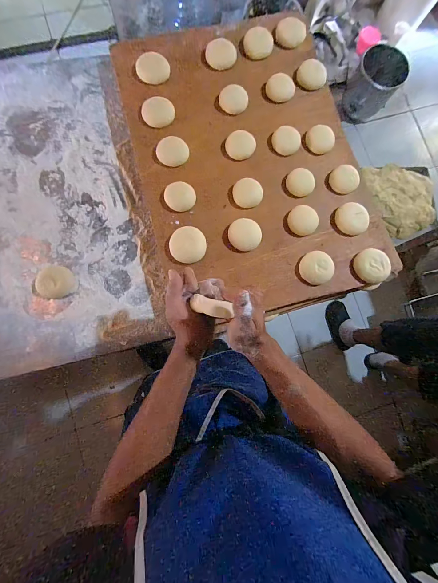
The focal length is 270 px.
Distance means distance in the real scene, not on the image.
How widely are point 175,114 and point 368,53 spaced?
1607mm

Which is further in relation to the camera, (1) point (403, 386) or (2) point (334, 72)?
(2) point (334, 72)

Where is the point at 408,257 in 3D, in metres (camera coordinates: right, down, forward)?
(0.955, -0.174, 1.350)

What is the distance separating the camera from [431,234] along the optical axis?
1.214 meters

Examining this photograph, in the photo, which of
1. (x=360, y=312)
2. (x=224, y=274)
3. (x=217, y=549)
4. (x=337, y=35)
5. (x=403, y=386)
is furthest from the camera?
(x=337, y=35)

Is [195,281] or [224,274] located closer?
[195,281]

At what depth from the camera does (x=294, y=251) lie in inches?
19.35

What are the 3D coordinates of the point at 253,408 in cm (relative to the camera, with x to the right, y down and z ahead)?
(5.3, 17.8, 40.5)

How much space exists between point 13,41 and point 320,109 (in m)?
2.048

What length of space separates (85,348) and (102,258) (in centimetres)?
17.5

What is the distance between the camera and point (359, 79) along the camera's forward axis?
154.7 cm

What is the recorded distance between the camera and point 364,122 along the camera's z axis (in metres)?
1.630

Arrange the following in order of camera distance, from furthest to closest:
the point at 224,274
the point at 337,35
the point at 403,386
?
the point at 337,35 → the point at 403,386 → the point at 224,274

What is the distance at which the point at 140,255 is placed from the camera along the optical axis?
0.527 metres

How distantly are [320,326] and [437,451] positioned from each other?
0.696m

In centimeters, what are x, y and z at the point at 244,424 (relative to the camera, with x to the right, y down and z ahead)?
(3.8, 19.9, 40.0)

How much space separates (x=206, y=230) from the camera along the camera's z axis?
49.4 centimetres

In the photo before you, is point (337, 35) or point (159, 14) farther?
point (337, 35)

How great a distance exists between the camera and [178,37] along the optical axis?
1.870ft

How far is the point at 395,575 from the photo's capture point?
0.573 feet

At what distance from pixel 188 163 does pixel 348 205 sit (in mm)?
312

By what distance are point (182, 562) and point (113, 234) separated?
1.688ft

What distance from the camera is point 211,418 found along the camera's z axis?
0.400m
